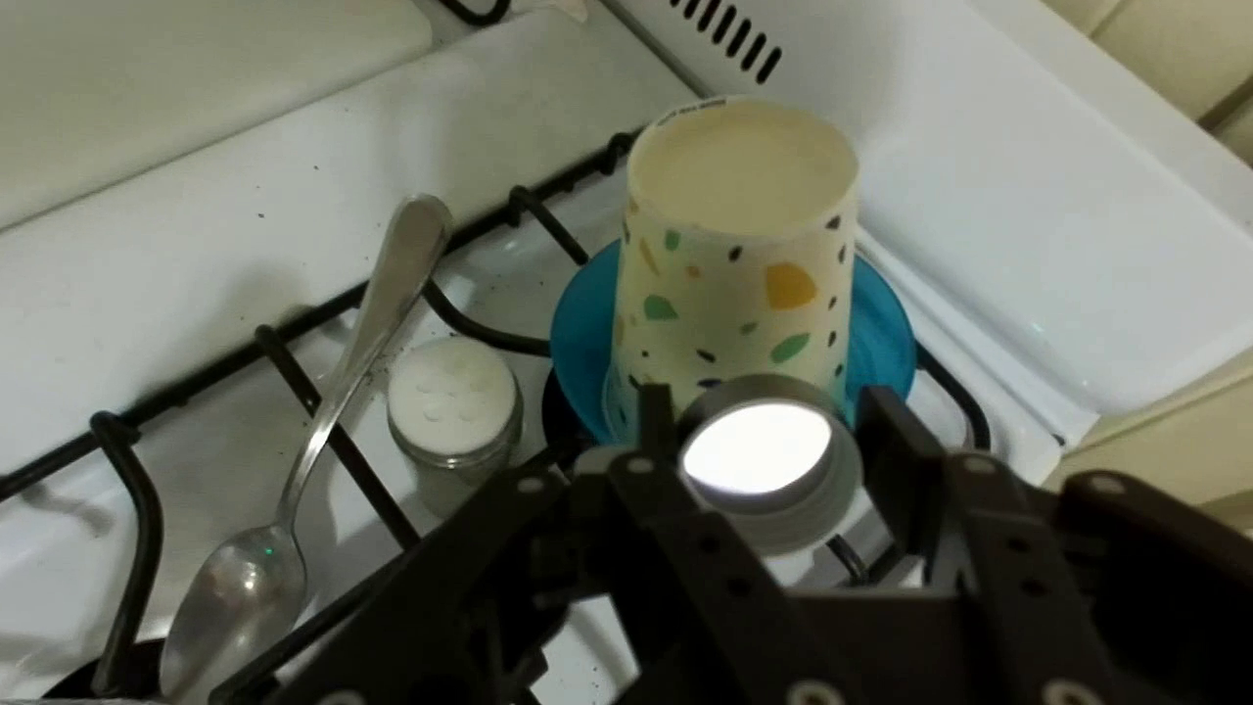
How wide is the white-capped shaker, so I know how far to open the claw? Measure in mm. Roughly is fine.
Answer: 44
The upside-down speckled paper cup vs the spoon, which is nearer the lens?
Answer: upside-down speckled paper cup
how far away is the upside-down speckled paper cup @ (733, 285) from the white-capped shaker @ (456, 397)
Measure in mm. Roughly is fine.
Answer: 93
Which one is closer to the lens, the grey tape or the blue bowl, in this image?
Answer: grey tape
